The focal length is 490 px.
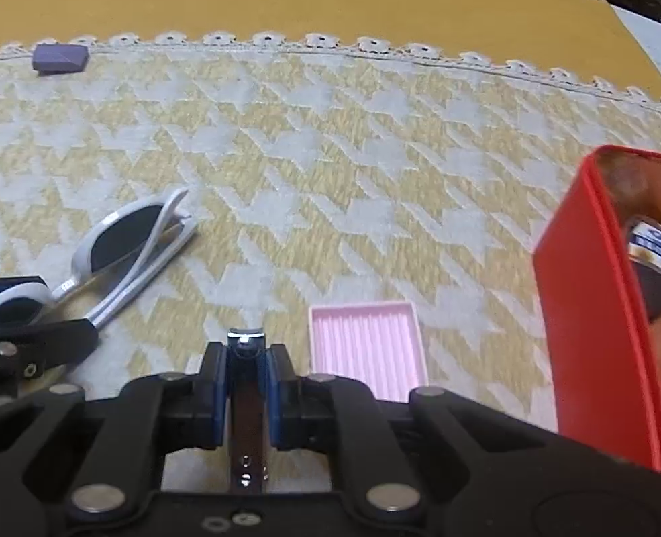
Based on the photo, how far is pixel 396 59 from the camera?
30.6 cm

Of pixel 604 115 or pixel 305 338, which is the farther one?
pixel 604 115

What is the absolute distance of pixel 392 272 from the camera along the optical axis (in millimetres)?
217

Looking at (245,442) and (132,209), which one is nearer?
(245,442)

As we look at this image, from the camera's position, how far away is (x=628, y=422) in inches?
5.20

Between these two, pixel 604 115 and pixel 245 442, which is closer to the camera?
pixel 245 442

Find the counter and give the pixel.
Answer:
(326,156)

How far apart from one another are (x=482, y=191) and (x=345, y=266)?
3.40 inches

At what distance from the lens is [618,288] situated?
0.15 metres

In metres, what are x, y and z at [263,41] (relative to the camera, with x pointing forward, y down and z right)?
(0.310, -0.152, -0.042)

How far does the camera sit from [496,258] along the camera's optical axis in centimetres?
22.4

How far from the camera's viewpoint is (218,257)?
215mm

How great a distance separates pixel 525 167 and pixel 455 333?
114 millimetres

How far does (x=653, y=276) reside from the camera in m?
0.20

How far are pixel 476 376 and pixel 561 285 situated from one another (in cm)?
5.1

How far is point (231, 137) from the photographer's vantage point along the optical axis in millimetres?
257

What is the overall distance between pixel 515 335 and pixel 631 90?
9.88 inches

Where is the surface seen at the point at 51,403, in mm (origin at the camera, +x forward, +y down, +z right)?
(76, 25, -48)
